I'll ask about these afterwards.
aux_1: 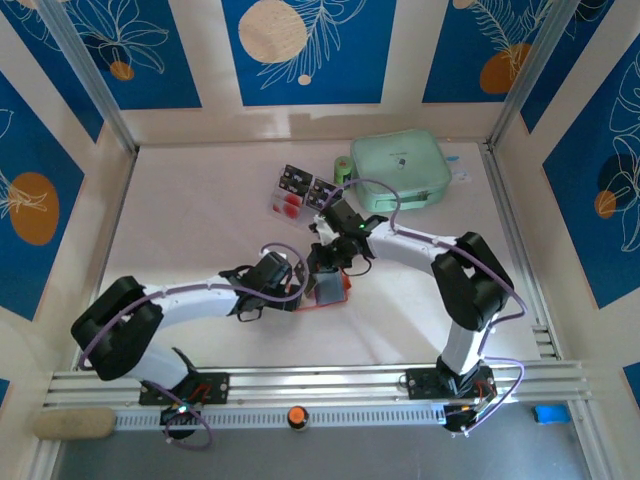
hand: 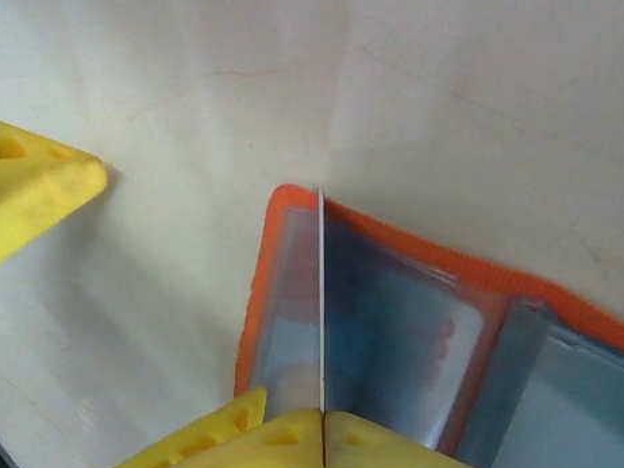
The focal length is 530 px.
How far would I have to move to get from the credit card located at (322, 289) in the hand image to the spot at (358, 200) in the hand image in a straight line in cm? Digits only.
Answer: 2.5
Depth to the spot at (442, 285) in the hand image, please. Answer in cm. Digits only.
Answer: 12.6
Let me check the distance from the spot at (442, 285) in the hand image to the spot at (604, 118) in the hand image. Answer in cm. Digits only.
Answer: 4.9
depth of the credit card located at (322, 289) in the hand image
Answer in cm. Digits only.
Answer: 13.8
